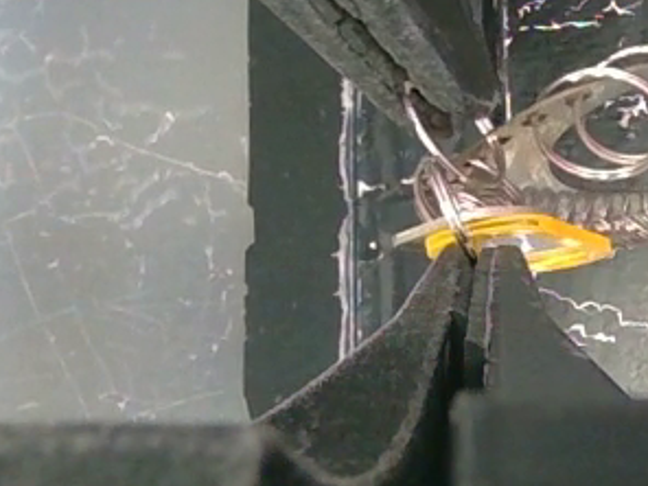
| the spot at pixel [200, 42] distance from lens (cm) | 46.8 |
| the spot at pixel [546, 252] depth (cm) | 15.8 |
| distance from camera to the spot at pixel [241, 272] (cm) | 44.1 |
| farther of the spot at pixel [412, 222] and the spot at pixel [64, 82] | spot at pixel [64, 82] |
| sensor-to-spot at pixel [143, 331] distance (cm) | 47.2 |
